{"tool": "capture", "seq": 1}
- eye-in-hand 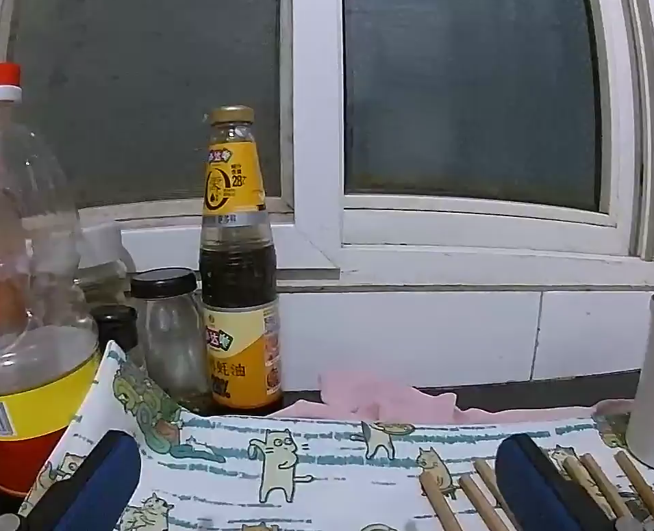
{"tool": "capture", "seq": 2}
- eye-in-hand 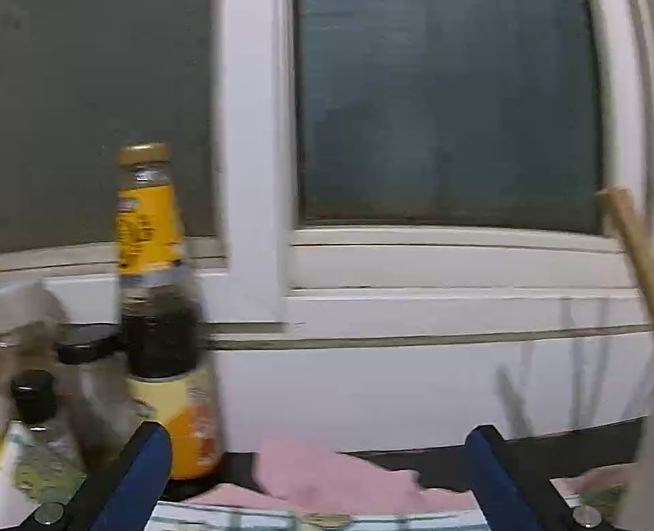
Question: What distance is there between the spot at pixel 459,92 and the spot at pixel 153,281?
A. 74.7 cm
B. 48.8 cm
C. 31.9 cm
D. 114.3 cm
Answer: C.

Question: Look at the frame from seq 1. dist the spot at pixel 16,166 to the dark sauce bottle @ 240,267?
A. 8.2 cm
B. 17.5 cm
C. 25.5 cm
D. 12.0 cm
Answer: B.

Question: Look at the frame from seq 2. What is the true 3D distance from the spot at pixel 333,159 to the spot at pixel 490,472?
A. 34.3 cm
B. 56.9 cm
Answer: A.

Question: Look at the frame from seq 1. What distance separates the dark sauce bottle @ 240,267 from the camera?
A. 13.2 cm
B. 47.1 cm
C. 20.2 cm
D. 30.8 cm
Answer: D.

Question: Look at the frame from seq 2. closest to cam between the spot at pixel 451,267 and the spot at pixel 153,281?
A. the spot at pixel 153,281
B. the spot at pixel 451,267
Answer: A.

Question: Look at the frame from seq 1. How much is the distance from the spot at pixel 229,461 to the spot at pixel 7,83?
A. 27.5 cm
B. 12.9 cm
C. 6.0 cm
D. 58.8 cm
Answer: A.

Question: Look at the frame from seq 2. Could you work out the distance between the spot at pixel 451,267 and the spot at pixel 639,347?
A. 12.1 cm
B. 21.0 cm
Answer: B.

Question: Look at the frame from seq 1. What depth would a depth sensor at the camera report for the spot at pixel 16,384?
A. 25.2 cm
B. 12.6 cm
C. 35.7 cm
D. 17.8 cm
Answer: D.

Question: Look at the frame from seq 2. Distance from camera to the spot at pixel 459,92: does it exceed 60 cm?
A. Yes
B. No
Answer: B.

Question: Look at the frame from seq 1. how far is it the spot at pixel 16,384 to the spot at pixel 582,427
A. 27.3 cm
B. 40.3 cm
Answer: B.

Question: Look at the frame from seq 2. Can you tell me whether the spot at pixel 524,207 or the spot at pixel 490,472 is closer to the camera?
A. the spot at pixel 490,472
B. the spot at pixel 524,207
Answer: A.

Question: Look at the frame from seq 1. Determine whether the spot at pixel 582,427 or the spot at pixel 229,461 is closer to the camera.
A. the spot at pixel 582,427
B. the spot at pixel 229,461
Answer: B.

